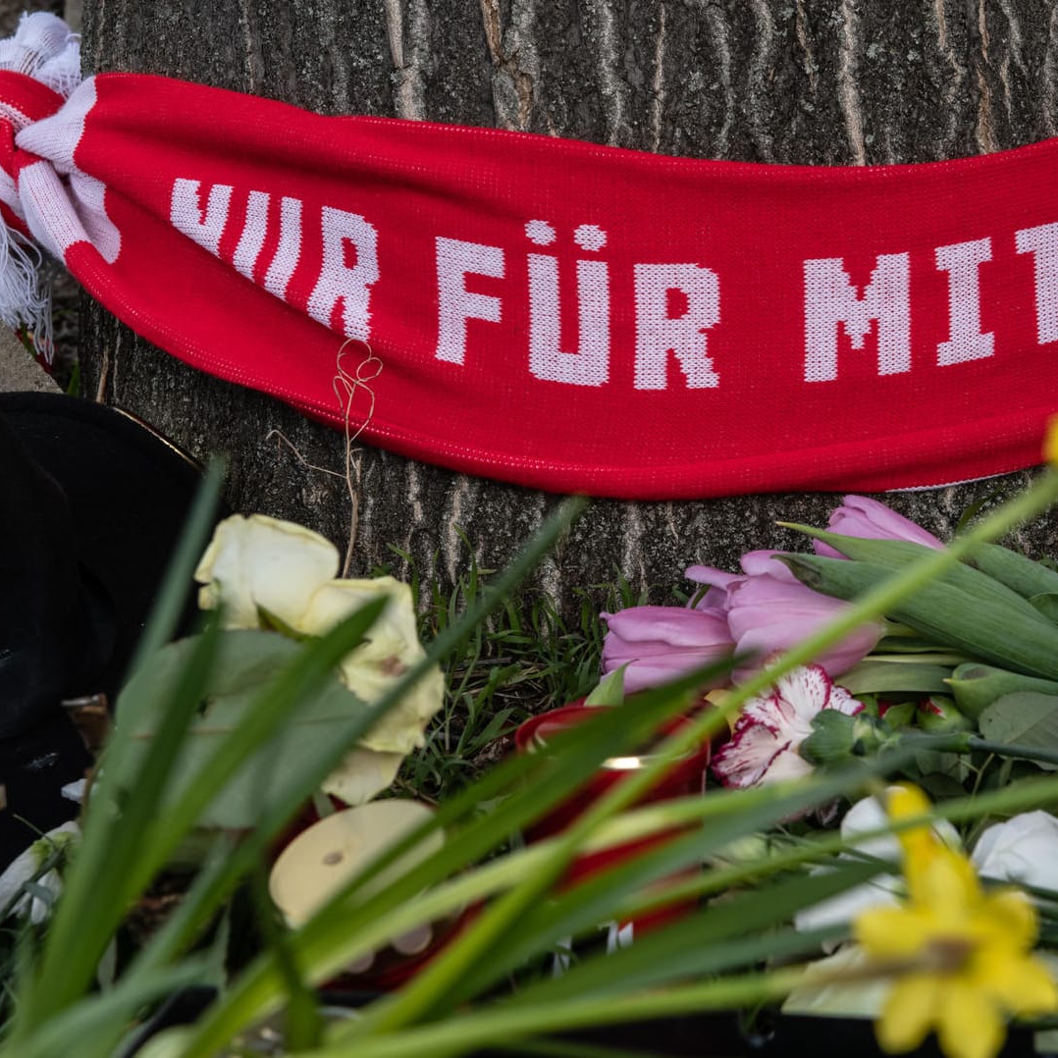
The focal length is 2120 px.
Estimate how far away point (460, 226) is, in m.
1.136
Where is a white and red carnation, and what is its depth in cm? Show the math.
Pixel: (780, 728)
Edge pixels: (723, 782), (831, 679)
Span in pixels = sqrt((831 - 723)^2 + (782 - 679)^2) = 149 px
True span: about 6.4 cm
Depth = focal length * true span / span in pixels = 2120 * 6.4 / 149 = 91.1 cm
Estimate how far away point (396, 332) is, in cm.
115.2
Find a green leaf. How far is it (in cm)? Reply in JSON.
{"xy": [956, 615], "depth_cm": 99.6}
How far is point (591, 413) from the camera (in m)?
1.158
